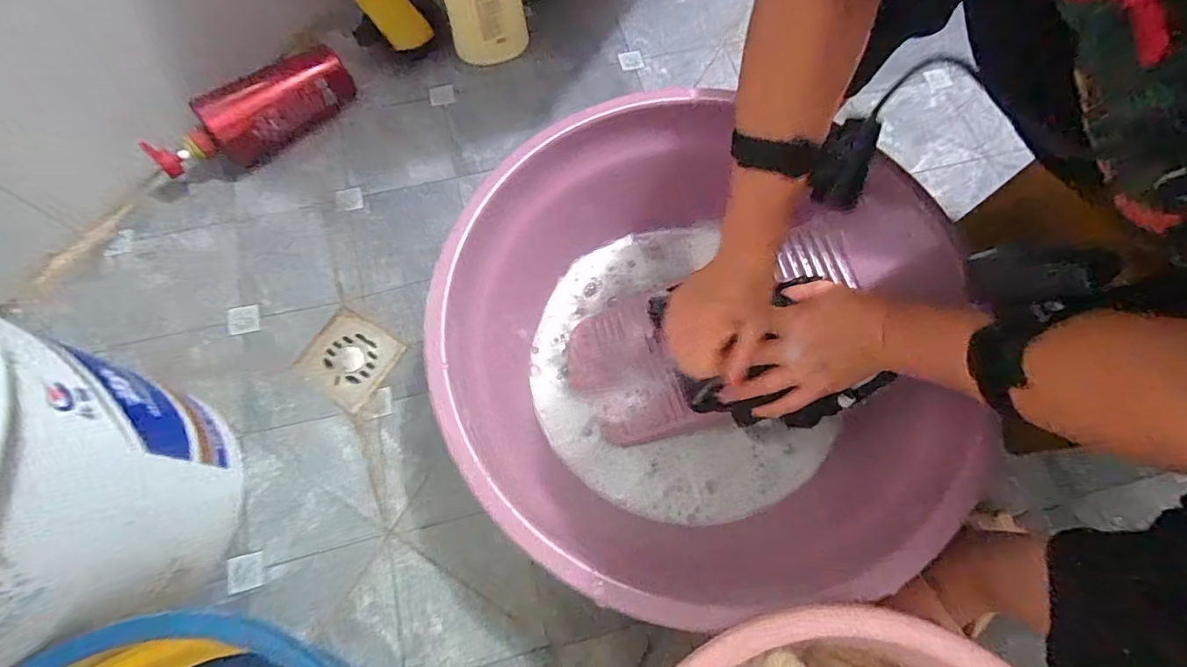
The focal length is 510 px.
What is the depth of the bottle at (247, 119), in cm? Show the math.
Opposite edges: (157, 166), (348, 71)
True span ≈ 27.8 cm
Span in the image = sqrt((348 - 157)^2 + (166 - 71)^2) = 213 px
Depth = focal length * true span / span in the image = 510 * 27.8 / 213 = 66.6 cm
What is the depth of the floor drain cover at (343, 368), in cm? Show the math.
Opposite edges: (376, 324), (324, 394)
True span ≈ 10.2 cm
Span in the image = sqrt((376 - 324)^2 + (394 - 324)^2) = 87 px
Depth = focal length * true span / span in the image = 510 * 10.2 / 87 = 59.8 cm
